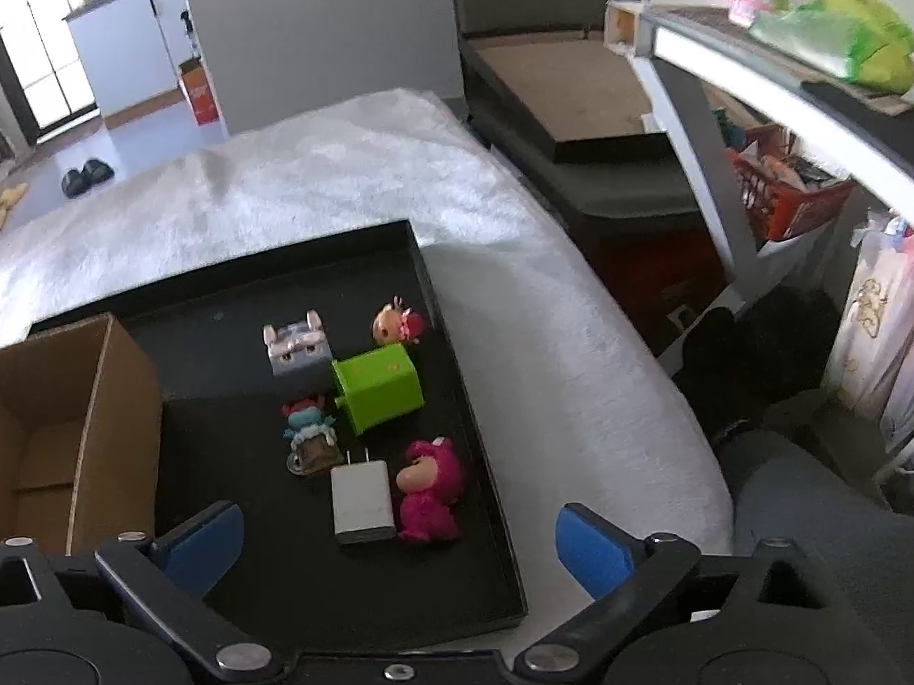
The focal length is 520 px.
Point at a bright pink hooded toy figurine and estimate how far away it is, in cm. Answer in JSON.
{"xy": [429, 483], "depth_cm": 27.9}
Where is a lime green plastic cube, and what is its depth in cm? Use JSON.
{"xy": [379, 385], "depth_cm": 30.3}
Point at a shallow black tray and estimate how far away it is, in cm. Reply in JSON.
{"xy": [301, 591], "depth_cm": 27.1}
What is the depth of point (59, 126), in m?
2.369
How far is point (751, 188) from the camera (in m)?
0.408
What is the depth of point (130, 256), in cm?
53.4
